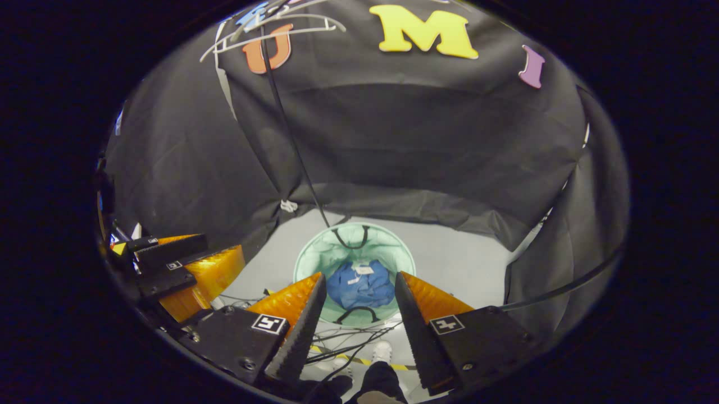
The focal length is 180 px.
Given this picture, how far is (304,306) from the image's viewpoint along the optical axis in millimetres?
95

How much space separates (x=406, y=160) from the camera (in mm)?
766

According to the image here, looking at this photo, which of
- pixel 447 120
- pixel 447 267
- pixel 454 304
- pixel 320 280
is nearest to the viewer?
pixel 454 304

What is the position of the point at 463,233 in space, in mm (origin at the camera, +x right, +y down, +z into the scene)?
(709, 214, 1095)

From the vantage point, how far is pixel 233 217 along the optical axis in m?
0.83

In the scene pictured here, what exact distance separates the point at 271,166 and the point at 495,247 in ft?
5.23

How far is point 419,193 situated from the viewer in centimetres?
99.0

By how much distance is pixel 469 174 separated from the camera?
2.385 ft

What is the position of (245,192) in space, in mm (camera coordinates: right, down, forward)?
(-651, -89, 855)

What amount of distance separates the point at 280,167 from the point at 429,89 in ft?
2.75

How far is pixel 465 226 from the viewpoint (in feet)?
3.48

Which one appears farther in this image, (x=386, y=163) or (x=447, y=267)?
(x=447, y=267)

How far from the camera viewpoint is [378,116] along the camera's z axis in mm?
606

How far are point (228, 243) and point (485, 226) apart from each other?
1693 millimetres

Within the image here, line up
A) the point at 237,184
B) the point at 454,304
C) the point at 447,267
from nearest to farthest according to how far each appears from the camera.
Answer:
the point at 454,304 < the point at 237,184 < the point at 447,267

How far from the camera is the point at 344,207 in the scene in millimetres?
1069

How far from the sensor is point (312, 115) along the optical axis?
2.129 ft

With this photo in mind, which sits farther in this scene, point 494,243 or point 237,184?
point 494,243

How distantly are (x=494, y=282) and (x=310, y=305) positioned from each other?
125.6 centimetres

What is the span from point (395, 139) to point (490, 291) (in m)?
1.15

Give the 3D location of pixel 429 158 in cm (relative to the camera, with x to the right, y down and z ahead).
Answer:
(30.1, -23.9, 72.0)

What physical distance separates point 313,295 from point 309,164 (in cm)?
89.7

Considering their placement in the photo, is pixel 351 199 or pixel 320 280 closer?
pixel 320 280
